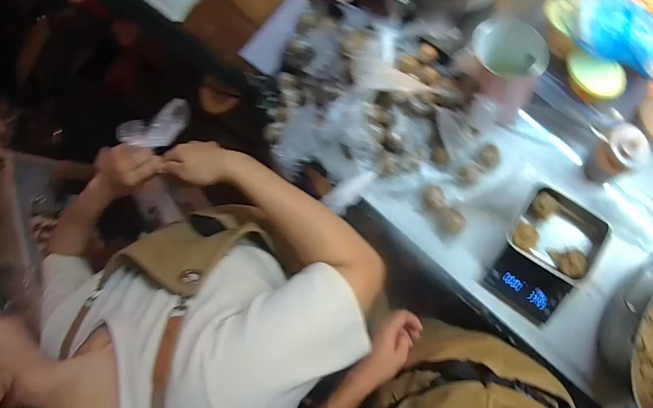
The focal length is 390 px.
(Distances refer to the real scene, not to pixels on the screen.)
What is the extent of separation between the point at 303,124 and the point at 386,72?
0.193m

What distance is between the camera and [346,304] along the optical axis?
0.388 m

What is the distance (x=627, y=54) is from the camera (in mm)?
394

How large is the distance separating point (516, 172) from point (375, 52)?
0.879 feet

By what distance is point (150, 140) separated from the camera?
0.472 metres

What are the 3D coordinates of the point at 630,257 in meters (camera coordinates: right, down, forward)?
(0.477, 0.078, 0.474)

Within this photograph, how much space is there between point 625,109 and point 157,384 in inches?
27.39

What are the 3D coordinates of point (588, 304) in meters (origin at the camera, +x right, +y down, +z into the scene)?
(0.405, 0.154, 0.493)

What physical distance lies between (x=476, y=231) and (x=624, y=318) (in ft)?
0.873

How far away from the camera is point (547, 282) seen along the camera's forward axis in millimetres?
502

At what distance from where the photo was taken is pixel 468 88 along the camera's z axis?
1.782 ft

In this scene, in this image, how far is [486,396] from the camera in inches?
12.69

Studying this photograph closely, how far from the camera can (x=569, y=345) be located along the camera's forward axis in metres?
0.494

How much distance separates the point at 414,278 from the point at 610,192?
37.7 cm

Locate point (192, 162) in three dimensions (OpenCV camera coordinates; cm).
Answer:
(-16.4, -5.1, 44.9)

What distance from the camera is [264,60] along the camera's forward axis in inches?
27.19

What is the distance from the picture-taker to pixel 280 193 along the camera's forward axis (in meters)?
0.446
